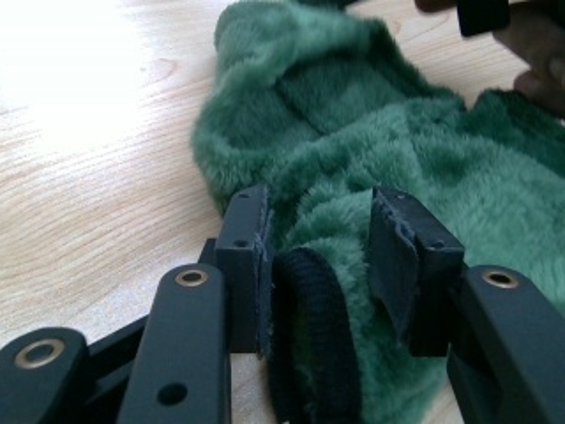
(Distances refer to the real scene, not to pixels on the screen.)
[request] How far off is the spot at [242, 260] from the spot at [147, 294]?
[reply] 5.0 centimetres
[request] distance from camera to the spot at [412, 124]?
[reply] 13.5 centimetres
[request] From where this photo was taken, how far away is the spot at [316, 122]?
[reply] 14.8 centimetres
[request] Tell me how far into the scene the spot at [242, 260] sits, measured from the camera.
[reply] 7.4 centimetres
[request] Could you work out the distance between the spot at [142, 211] and the spot at [412, 124]?
[reply] 9.7 centimetres
[request] Taking depth into account, what's the distance between the spot at [209, 188] and the spot at [315, 90]?
[reply] 6.1 centimetres
[request] I'd like the distance from the camera to the spot at [315, 90].
[reply] 15.0 centimetres
[request] what is distance of the spot at [142, 211] to the camera
[reply] 12.6 centimetres
